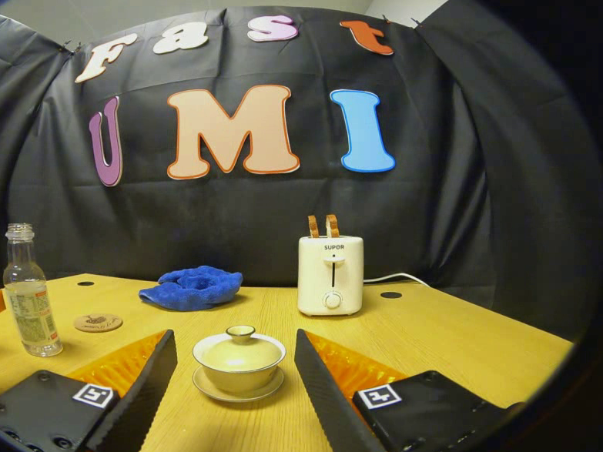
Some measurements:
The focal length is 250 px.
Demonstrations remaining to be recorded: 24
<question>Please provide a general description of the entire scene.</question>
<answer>A wooden table holds a white toaster, a lidded cup on a saucer, a crumpled blue cloth, a round coaster and a glass bottle. Behind it hangs a black backdrop bearing colourful letters that read "Fast UMI". Two gripper fingers with orange inner surfaces extend into view from the lower edge.</answer>
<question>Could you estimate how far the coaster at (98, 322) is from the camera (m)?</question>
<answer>0.290 metres</answer>
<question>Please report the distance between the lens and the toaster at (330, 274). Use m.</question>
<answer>0.481 metres</answer>
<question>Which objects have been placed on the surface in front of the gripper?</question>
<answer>Toaster, lidded cup, saucer, blue cloth, coaster, bottle</answer>
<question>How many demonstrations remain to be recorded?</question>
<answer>24 demonstrations</answer>
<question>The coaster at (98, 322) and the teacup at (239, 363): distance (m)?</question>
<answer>0.312 metres</answer>
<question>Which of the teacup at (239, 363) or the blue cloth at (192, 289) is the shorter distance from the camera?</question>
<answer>the teacup</answer>
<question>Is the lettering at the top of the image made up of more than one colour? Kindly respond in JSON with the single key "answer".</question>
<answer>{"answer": "yes"}</answer>
